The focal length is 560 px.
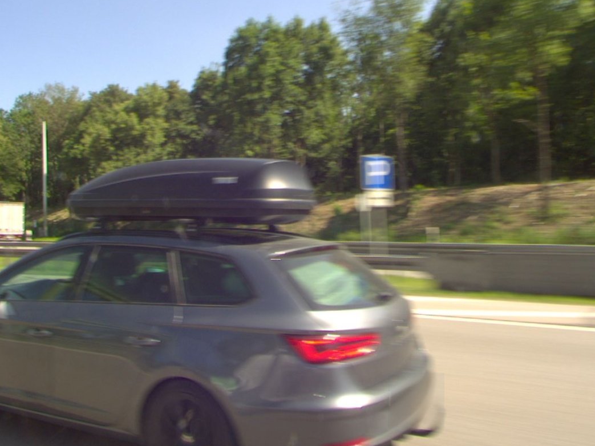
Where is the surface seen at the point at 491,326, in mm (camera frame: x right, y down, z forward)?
(2814, 1455, 8362)

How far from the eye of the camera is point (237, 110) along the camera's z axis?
43.2 m

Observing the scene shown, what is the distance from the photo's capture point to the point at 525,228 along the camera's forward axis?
88.3 feet

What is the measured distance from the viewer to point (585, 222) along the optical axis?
26031 millimetres

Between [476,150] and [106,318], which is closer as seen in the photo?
[106,318]

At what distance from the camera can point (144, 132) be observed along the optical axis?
47.6 meters

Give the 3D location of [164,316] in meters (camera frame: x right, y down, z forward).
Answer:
(-0.76, 0.52, 3.16)

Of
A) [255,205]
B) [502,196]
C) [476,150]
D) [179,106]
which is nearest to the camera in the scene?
[255,205]

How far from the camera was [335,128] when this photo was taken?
195 feet

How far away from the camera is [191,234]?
11.0 feet

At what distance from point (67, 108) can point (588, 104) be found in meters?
62.5

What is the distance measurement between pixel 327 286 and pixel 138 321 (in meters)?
1.16

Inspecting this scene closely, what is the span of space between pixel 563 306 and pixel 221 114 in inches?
1769

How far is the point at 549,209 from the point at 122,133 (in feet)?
110

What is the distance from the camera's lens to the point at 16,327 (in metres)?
3.71

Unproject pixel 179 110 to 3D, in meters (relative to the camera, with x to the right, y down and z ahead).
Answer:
(-11.24, -10.26, 52.52)

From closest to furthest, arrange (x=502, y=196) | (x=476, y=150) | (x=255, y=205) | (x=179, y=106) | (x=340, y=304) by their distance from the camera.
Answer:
(x=340, y=304)
(x=255, y=205)
(x=502, y=196)
(x=476, y=150)
(x=179, y=106)

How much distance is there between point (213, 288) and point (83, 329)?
93 centimetres

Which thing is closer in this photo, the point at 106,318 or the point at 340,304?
the point at 340,304

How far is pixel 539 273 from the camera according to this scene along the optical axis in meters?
11.5

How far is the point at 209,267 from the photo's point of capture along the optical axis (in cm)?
318

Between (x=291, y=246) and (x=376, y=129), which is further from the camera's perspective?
(x=376, y=129)

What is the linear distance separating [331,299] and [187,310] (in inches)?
34.3
